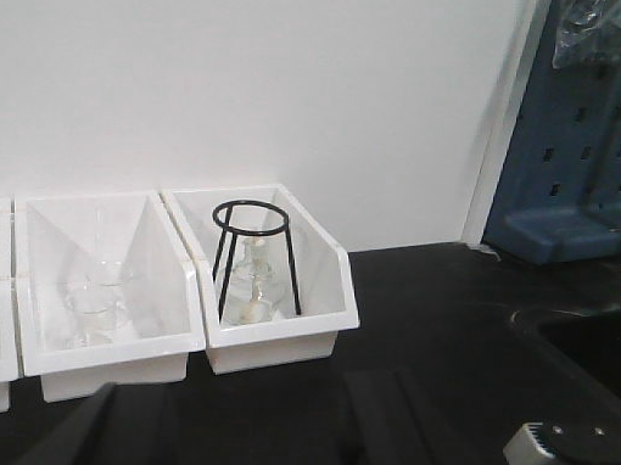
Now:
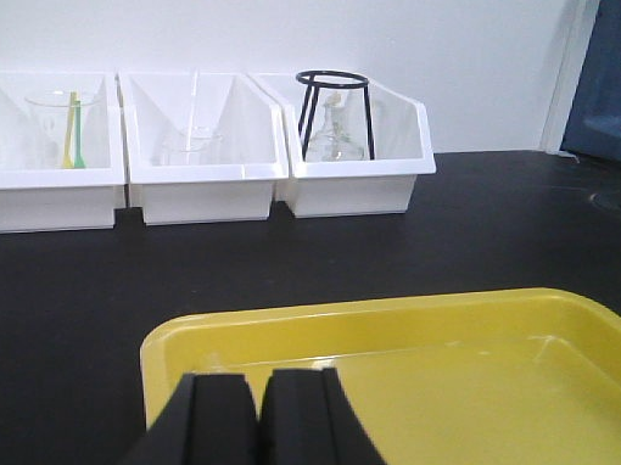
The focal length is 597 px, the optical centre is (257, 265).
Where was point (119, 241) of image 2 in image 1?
[14, 434]
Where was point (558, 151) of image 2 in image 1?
[479, 245]
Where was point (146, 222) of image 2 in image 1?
[47, 399]
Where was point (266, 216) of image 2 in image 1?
[182, 377]
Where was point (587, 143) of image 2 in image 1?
[508, 241]
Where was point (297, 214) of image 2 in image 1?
[217, 371]
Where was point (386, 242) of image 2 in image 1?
[309, 410]
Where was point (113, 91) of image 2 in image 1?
[6, 241]
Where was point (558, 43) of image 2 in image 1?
[479, 142]
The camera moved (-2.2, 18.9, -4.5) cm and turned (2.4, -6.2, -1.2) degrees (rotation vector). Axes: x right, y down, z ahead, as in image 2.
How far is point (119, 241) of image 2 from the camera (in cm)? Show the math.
In image 1: (14, 434)
Lens distortion: small
With the camera's turn undone = (14, 434) rotated by (-2.4, 6.2, 1.2) degrees = (80, 450)
Parallax in y = 450 - 241 = 209 px
Pixels from centre = 450 - 265 = 185 px
Depth = (focal length × move down - pixels from centre × move ahead) / parallax = (597 × 18.9 - 185 × (-4.5)) / 209 = (11283.3 - (-832.5)) / 209 = 12115.8 / 209 = 58.0 cm
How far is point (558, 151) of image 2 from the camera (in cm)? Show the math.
In image 1: (479, 245)
Lens distortion: small
With the camera's turn undone = (479, 245) rotated by (-2.4, 6.2, 1.2) degrees = (556, 275)
Parallax in y = 275 - 151 = 124 px
Pixels from centre = 275 - 265 = 10 px
Depth = (focal length × move down - pixels from centre × move ahead) / parallax = (597 × 18.9 - 10 × (-4.5)) / 124 = (11283.3 - (-45)) / 124 = 11328.3 / 124 = 91.4 cm
